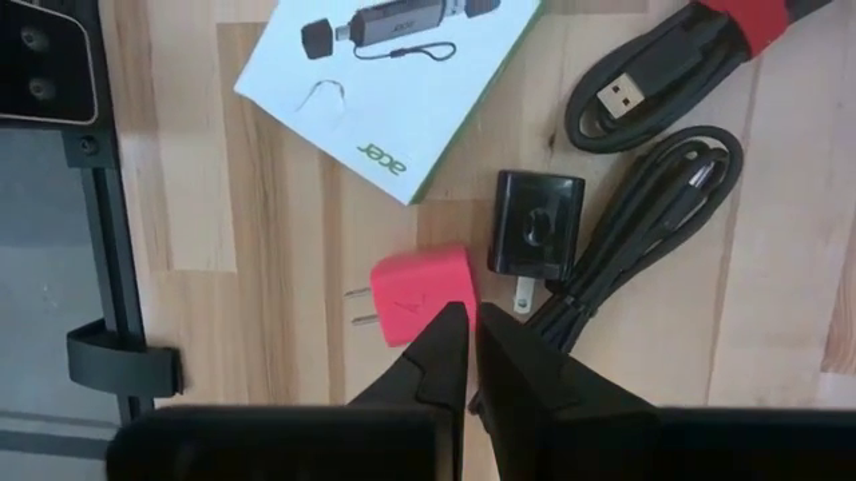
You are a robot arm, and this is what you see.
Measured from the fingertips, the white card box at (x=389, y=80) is 4 in away.
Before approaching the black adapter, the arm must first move 1 in right and 0 in up.
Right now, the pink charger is 2 in from the gripper tips.
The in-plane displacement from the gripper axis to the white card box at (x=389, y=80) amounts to 1 in left and 2 in up.
